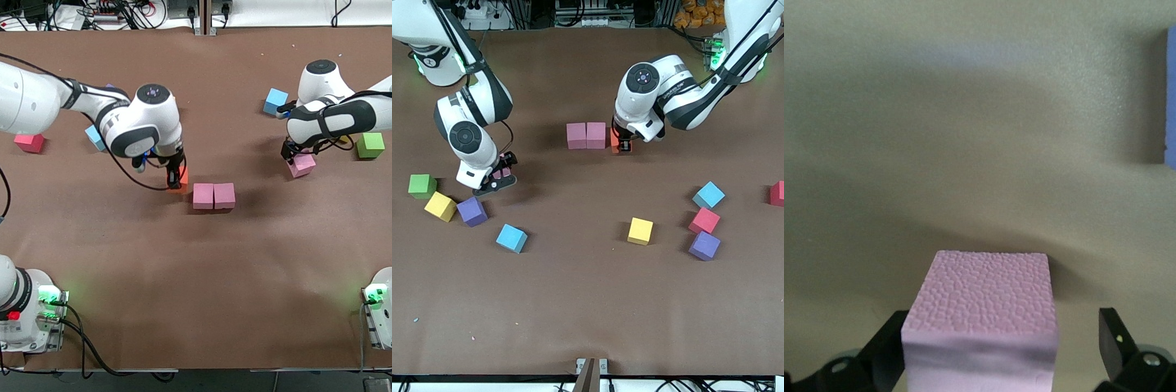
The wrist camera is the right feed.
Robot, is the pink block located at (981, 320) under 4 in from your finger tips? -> Yes.
